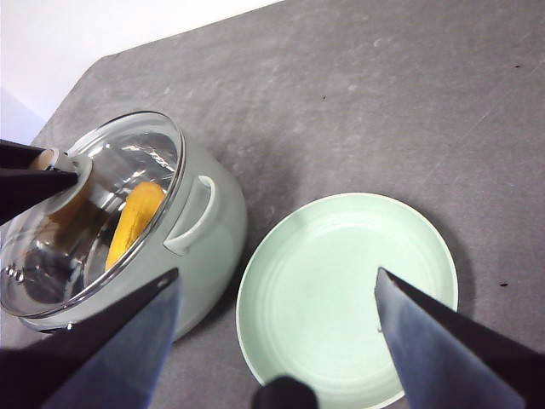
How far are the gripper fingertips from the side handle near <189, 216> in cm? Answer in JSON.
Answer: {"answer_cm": 22.6}
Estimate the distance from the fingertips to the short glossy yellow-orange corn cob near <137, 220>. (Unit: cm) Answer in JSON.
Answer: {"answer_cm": 33.2}
